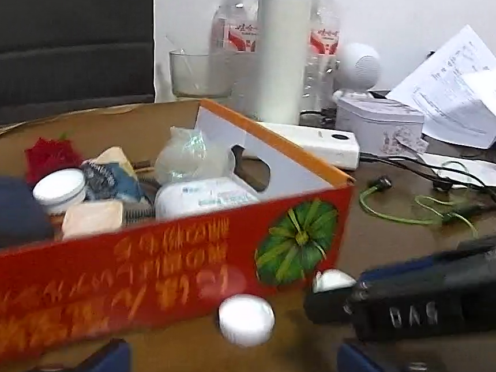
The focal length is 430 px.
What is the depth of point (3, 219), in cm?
23.6
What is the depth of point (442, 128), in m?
0.637
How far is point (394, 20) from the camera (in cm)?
64.2
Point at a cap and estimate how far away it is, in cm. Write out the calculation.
Location: (246, 319)
Endpoints: (217, 320), (275, 320)
Span in the image = 275 - 217 = 58 px
Actual span ≈ 3.1 cm
Depth = focal length · actual span / span in the image = 430 · 3.1 / 58 = 23.0 cm
